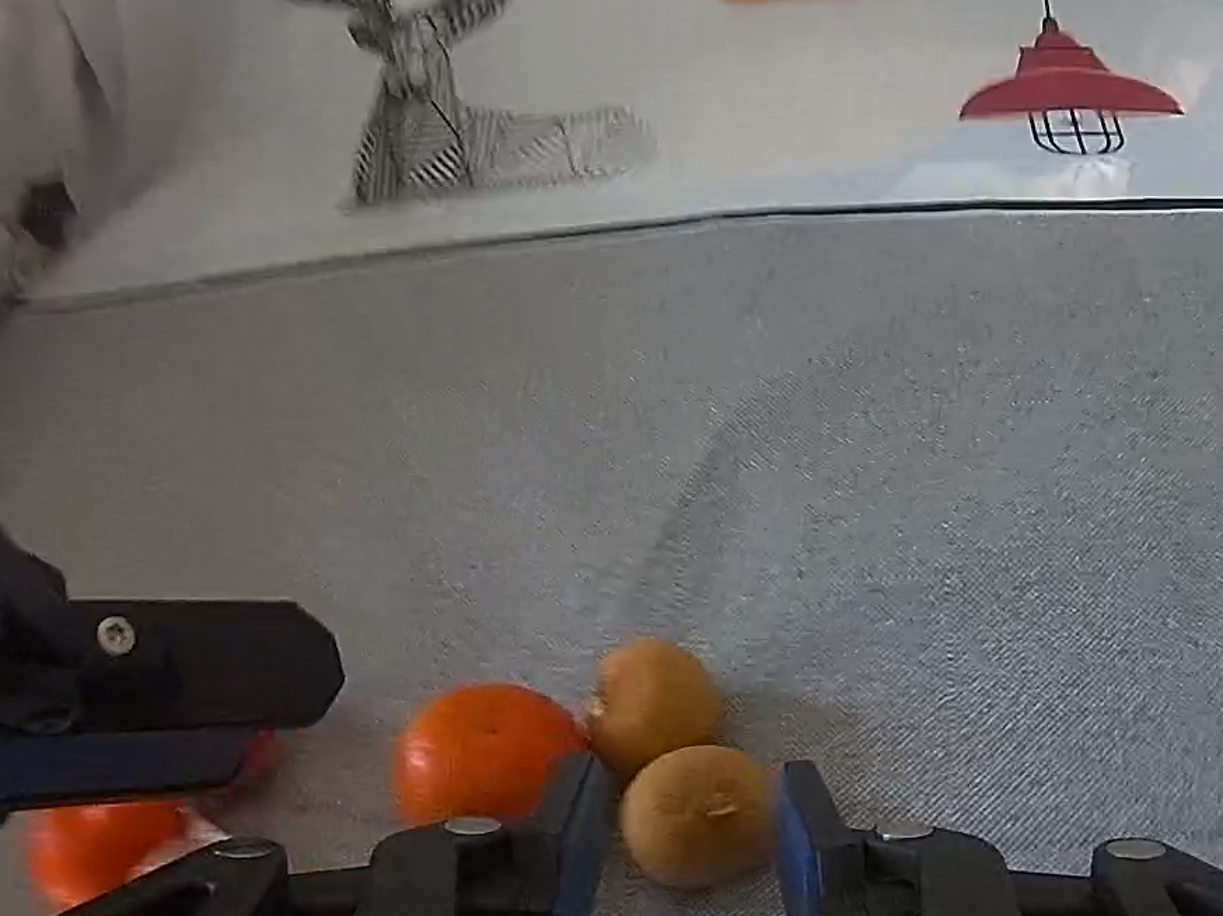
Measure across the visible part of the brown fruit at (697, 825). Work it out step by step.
Physical size ≈ 2.7 cm
Endpoints: (697, 745), (697, 891)
Size in pixels = 891 - 745 = 146 px
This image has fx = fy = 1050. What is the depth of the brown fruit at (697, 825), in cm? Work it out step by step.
Distance from the camera = focal length · physical size / size in pixels = 1050 · 2.7 / 146 = 19.4 cm
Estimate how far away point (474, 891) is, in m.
0.10
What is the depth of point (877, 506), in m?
0.24
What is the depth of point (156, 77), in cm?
42.1
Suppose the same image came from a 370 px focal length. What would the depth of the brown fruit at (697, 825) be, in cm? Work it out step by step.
Distance from the camera = focal length · physical size / size in pixels = 370 · 2.7 / 146 = 6.8 cm
